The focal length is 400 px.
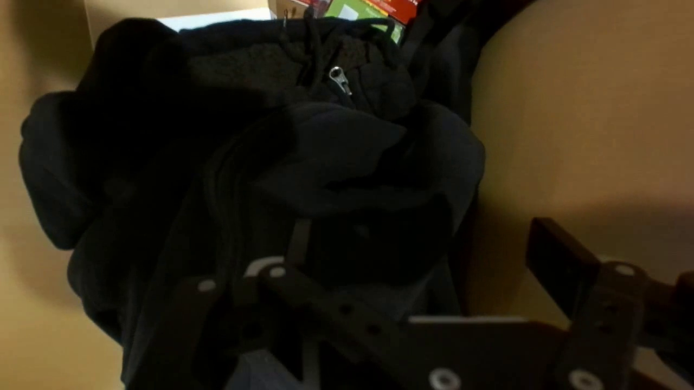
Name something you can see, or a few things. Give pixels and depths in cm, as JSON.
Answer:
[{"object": "sofa", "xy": [585, 108], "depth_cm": 24.0}]

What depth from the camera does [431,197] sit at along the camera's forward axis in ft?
0.759

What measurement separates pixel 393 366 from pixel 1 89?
50.1 cm

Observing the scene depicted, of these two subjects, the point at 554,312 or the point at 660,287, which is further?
the point at 554,312

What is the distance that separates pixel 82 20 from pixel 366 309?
1.508 ft

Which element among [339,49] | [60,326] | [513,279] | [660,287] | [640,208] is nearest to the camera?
[660,287]

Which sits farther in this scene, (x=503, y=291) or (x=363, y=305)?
(x=503, y=291)

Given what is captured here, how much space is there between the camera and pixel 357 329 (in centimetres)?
8.5

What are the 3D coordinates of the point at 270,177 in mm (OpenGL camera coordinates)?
(-46, 11, -228)

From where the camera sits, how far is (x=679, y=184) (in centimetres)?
18.1

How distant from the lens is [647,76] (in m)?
0.209

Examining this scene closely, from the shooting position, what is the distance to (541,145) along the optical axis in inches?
10.39

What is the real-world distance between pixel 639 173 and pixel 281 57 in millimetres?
280

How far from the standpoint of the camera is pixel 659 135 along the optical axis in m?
0.196

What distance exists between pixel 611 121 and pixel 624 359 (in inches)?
7.45

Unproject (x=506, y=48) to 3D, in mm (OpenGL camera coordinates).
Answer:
(131, 124, -333)

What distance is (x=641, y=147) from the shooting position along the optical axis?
7.99 inches

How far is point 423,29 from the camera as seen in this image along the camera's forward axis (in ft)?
1.387
